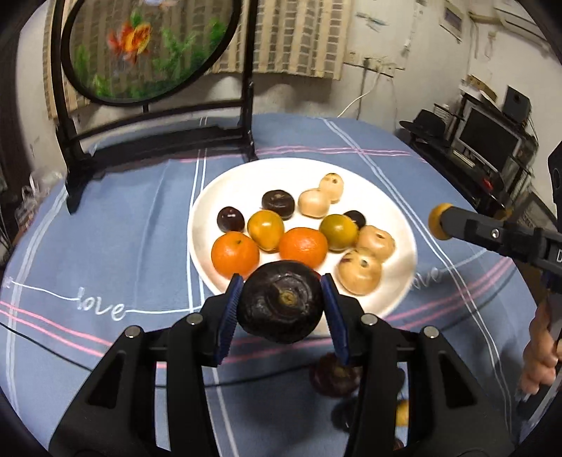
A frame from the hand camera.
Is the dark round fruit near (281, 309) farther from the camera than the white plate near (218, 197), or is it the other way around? The white plate
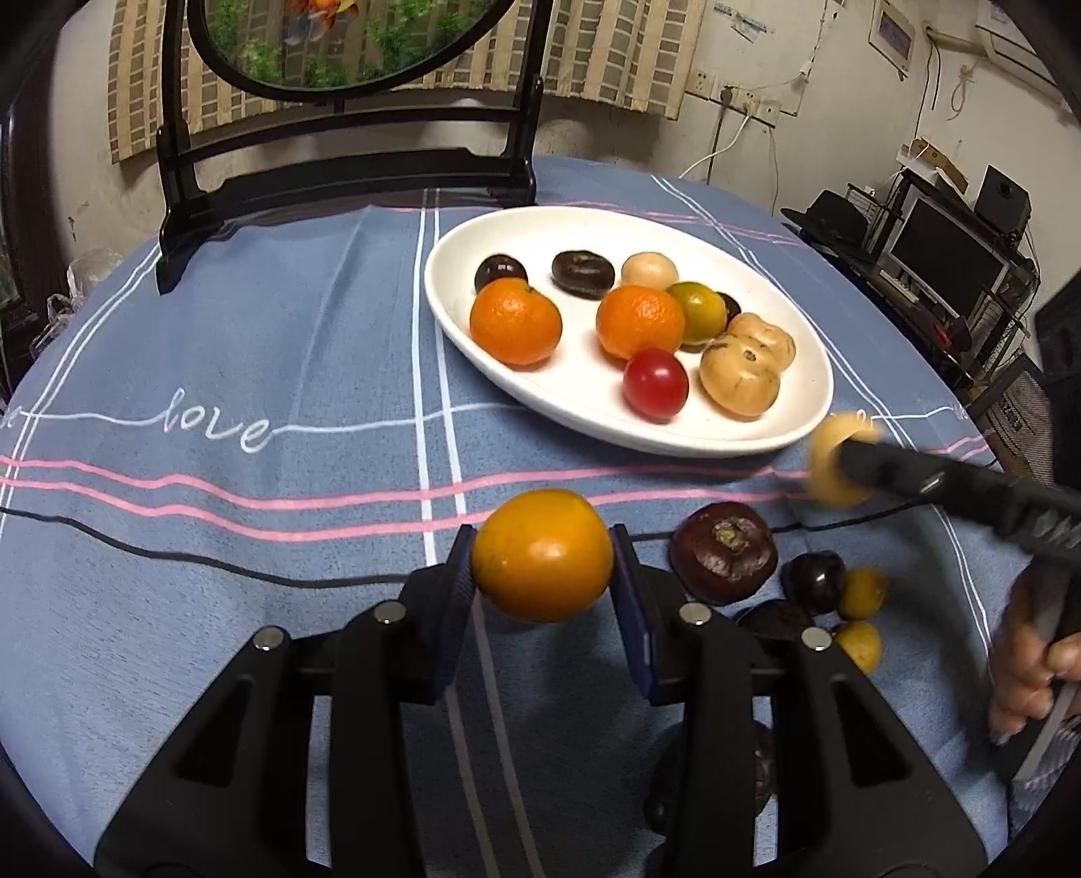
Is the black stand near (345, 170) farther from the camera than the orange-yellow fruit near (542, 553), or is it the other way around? The black stand
